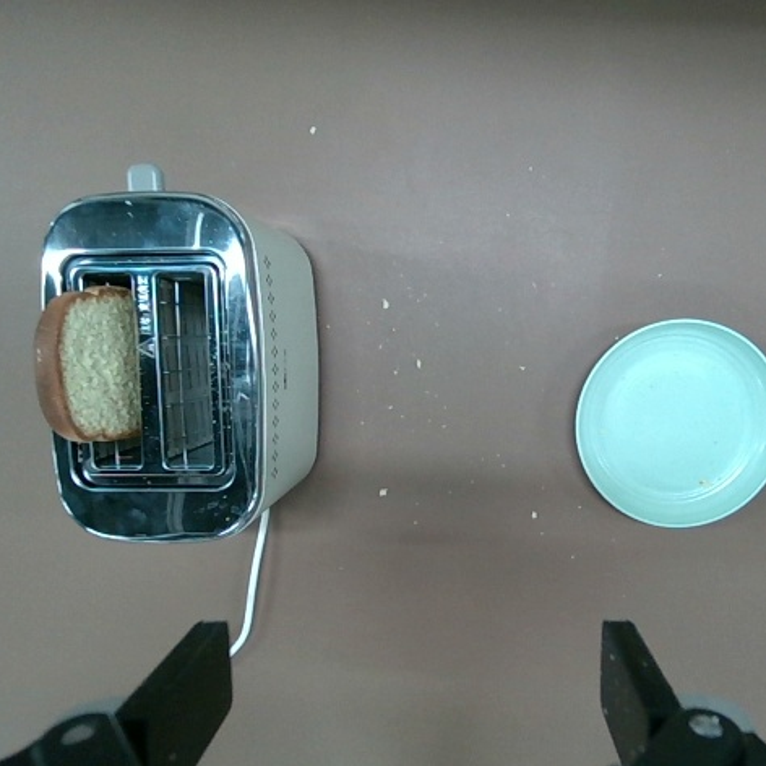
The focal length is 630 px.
1. the bread slice seen at [86, 352] relative to the jaws, all three axes please
Measure in meters. Number only. Positive means right and up and forward.
-0.233, 0.069, 0.252
2. Checking: how far is the toaster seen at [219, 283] from my camera right now in meters? Number only.
0.426
3. How far is the toaster displaced sideways from the gripper fingers in meters? Number only. Use signs: + is right.
-0.152
